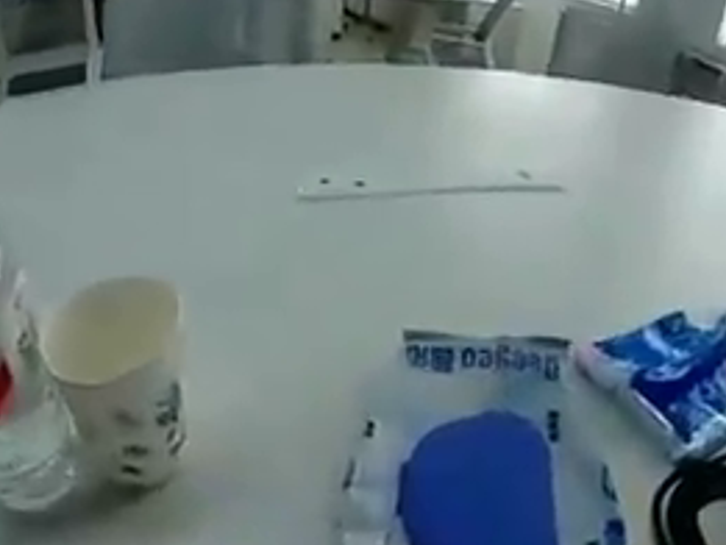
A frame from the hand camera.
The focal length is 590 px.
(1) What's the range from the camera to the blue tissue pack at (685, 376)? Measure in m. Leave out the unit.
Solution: 0.311
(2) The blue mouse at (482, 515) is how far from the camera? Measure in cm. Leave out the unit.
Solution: 24.1
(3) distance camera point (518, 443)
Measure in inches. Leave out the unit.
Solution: 11.0
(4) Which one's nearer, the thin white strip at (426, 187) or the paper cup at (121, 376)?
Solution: paper cup
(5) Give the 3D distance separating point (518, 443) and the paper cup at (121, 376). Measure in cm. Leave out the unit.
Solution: 19.2
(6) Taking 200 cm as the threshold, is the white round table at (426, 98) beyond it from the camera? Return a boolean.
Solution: false
